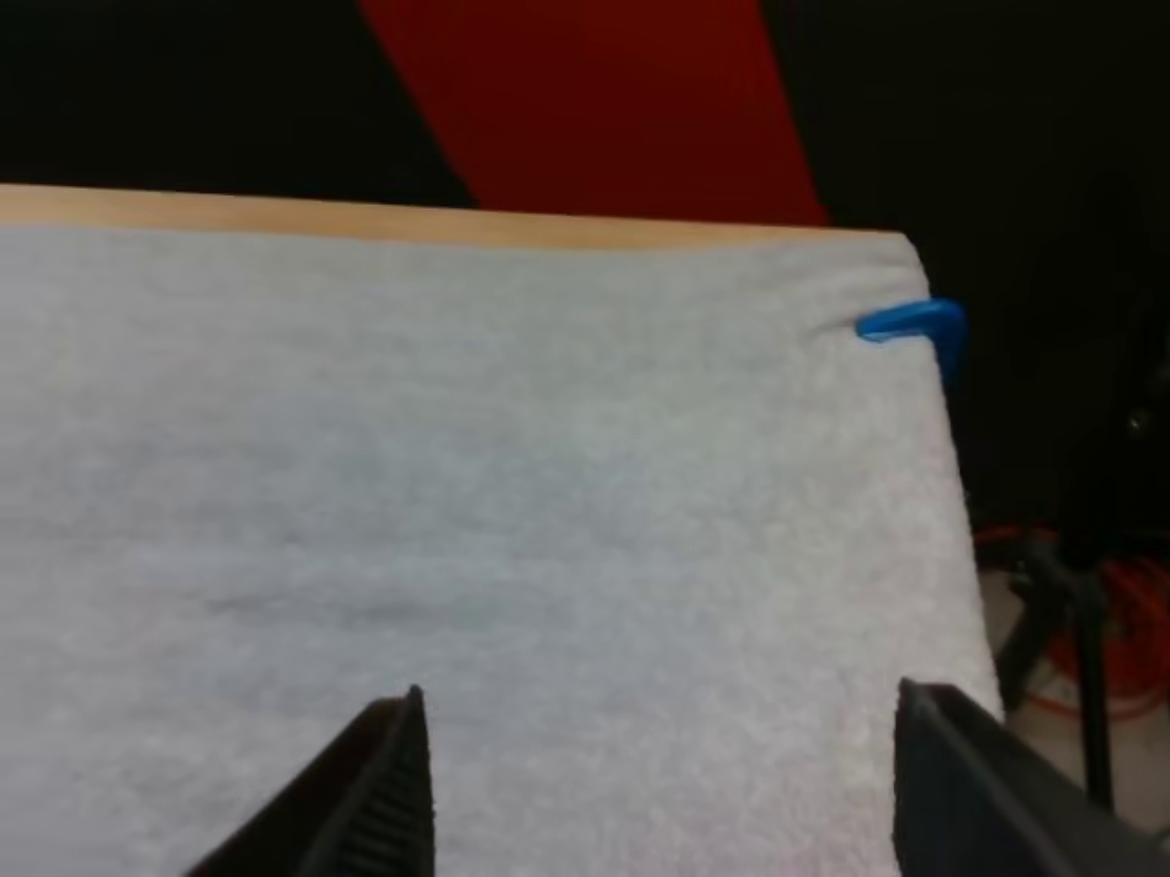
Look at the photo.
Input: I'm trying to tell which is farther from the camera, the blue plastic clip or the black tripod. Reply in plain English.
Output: Looks like the black tripod.
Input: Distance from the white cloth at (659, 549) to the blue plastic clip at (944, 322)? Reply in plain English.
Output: Roughly 20.4 centimeters in a straight line.
